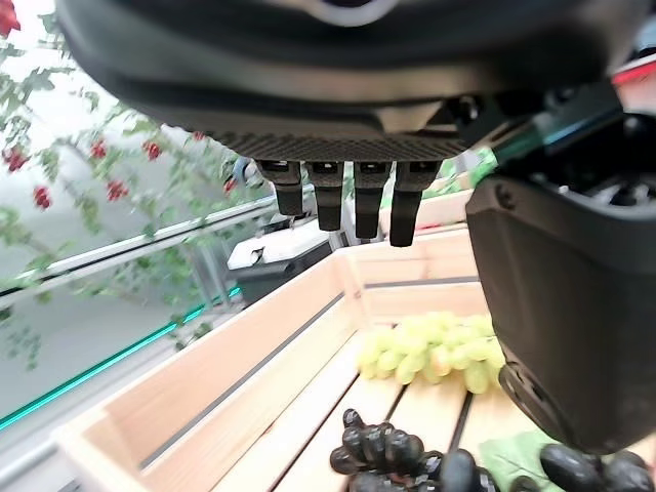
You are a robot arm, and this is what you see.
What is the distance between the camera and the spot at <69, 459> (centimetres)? It's roughly 19.2 cm from the lens.
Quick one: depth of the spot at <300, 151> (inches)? 2.8 in, roughly.
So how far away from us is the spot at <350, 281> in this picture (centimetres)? Estimated at 46.8 cm.
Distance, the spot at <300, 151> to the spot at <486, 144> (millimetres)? 38 mm or so.
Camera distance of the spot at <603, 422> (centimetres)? It's roughly 6.7 cm from the lens.
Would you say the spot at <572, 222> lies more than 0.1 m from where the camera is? No
